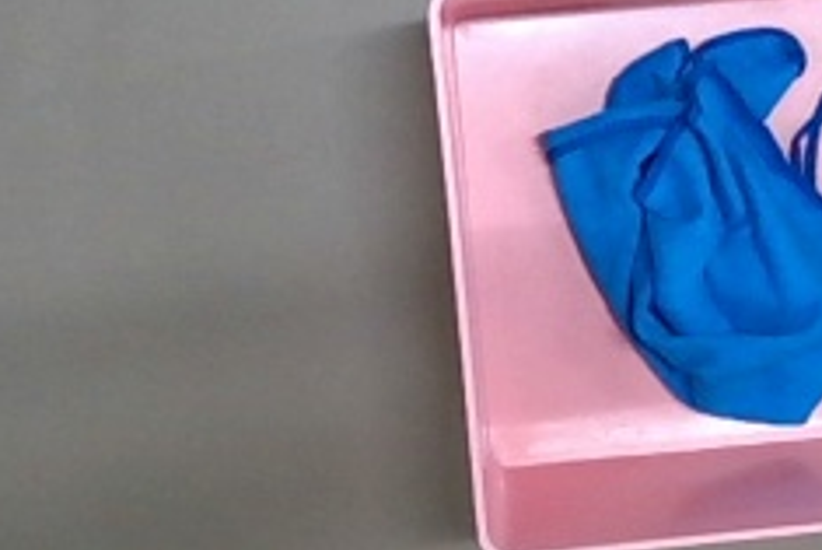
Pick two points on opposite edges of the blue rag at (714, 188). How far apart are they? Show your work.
Real size ≈ 18.2 cm
Edge pixels: (647, 53), (821, 401)
Size in pixels = √((821 − 647)² + (401 − 53)²) = 389 px
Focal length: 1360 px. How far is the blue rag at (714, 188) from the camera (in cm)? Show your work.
Depth = focal length × real size / size in pixels = 1360 × 18.2 / 389 = 63.6 cm
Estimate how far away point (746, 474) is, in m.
0.632
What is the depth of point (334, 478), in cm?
66.5
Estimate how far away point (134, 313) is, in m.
0.651
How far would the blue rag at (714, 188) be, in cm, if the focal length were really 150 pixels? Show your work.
Depth = focal length × real size / size in pixels = 150 × 18.2 / 389 = 7.0 cm
